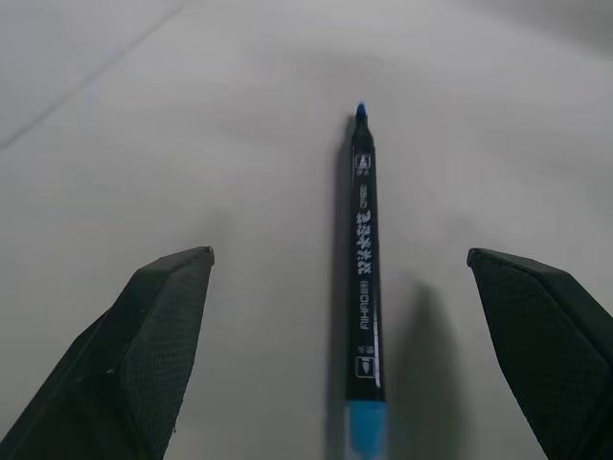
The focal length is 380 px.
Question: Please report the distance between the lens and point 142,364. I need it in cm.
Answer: Somewhere near 6 centimeters.

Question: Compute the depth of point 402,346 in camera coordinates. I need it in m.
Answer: 0.10 meters, roughly.

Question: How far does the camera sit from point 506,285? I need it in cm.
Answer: 8 centimeters.

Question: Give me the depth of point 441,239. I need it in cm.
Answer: Its depth is about 12 centimeters.

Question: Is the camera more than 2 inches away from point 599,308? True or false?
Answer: true

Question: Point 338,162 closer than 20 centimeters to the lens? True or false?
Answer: true

